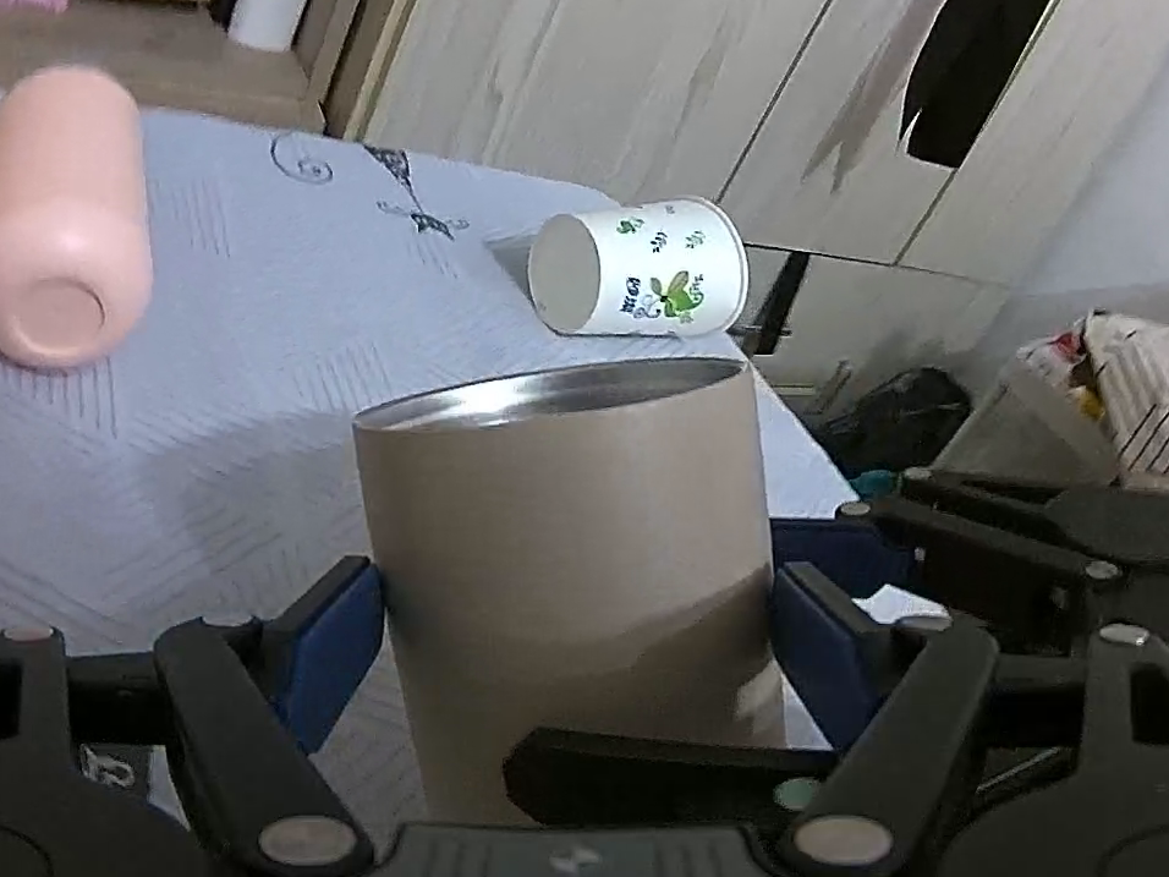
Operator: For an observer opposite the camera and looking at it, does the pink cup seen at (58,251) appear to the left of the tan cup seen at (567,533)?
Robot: no
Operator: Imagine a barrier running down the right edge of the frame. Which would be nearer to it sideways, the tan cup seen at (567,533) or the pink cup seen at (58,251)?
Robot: the tan cup
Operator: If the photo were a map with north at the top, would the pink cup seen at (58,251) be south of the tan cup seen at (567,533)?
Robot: no
